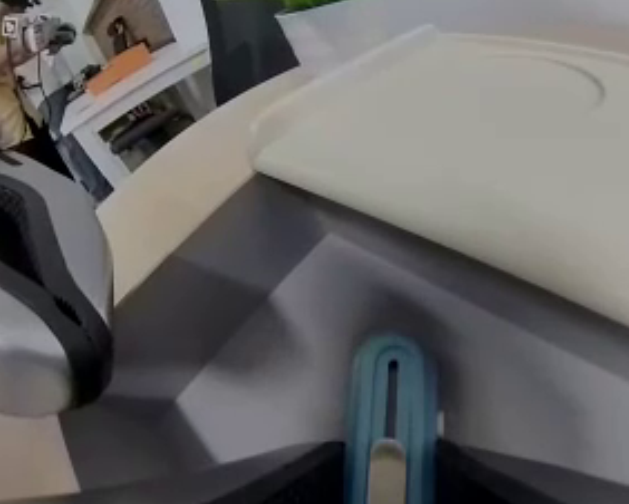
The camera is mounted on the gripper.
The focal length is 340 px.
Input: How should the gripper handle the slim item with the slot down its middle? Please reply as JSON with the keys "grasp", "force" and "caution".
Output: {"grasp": "close on its two long sides", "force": "gentle but firm", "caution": "keep clear of the ends in case there is a blade"}
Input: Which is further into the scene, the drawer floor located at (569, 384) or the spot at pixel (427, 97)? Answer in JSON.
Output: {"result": "spot at pixel (427, 97)"}
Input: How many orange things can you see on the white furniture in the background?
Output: Just one.
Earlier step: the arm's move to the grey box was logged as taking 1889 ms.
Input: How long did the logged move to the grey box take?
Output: 1889 ms.
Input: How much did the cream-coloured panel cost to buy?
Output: Can't tell from a photo.
